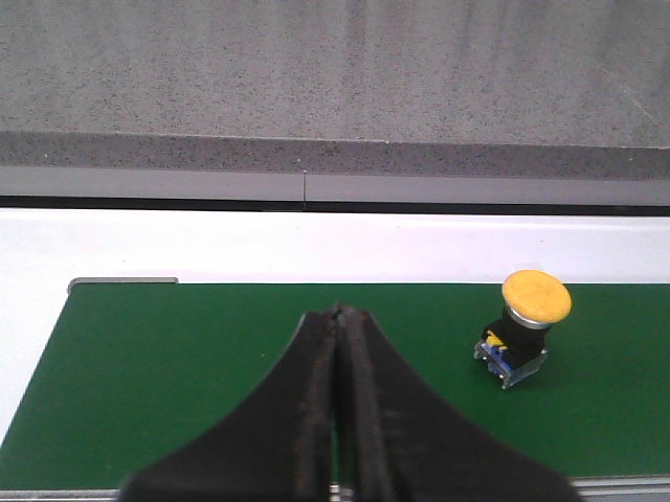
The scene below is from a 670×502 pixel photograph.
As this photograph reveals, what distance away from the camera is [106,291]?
376mm

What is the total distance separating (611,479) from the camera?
29.3 centimetres

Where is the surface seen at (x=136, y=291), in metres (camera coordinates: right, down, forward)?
(-0.146, 0.047, 0.378)

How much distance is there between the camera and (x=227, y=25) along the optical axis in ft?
2.29

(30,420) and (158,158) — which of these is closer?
(30,420)

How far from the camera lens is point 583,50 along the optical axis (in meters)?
0.70

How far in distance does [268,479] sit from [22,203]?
1.940 ft

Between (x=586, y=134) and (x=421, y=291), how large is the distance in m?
0.28

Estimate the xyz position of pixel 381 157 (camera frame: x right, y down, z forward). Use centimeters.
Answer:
(4.6, -7.0, 51.1)

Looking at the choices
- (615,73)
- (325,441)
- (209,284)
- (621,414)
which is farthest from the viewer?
(615,73)

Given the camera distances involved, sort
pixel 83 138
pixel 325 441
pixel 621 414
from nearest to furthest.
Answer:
1. pixel 325 441
2. pixel 621 414
3. pixel 83 138

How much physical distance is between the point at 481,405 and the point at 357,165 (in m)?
0.27

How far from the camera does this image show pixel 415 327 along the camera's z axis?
14.39 inches

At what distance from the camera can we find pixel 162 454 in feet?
0.95

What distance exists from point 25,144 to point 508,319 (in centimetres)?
45.5

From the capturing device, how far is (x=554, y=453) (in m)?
0.30

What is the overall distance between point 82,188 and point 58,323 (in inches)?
8.97

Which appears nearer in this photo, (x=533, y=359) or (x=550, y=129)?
(x=533, y=359)

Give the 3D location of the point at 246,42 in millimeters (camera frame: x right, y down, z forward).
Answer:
(-114, -238, 661)

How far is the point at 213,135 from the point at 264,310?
201 millimetres

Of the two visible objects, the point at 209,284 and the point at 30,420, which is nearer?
the point at 30,420

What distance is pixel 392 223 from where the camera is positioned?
55.5cm

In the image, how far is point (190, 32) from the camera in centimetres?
67.3
